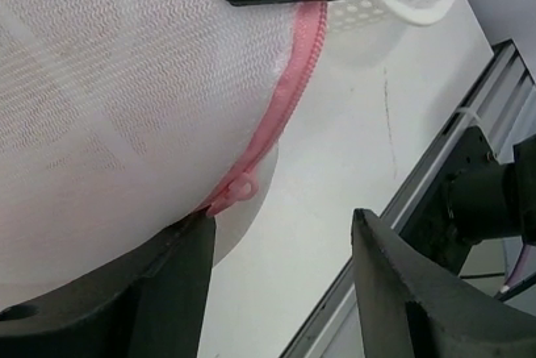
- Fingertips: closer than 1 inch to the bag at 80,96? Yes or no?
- No.
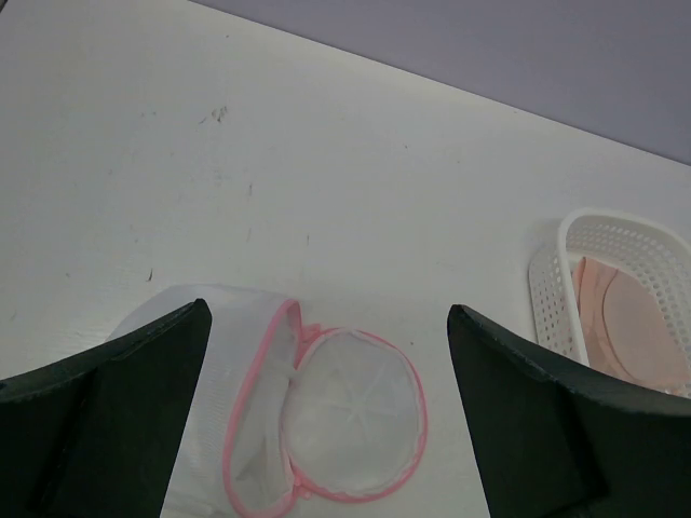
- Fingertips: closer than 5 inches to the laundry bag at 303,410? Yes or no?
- No.
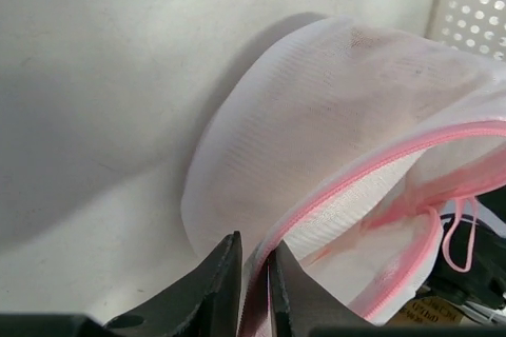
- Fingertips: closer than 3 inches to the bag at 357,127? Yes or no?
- Yes.
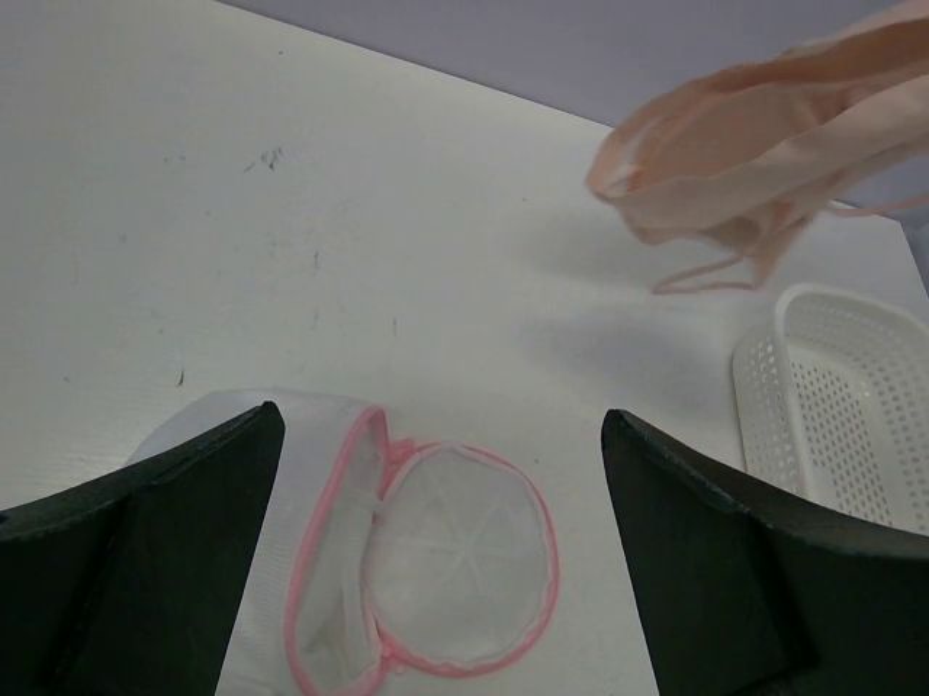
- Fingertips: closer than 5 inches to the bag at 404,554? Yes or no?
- No.
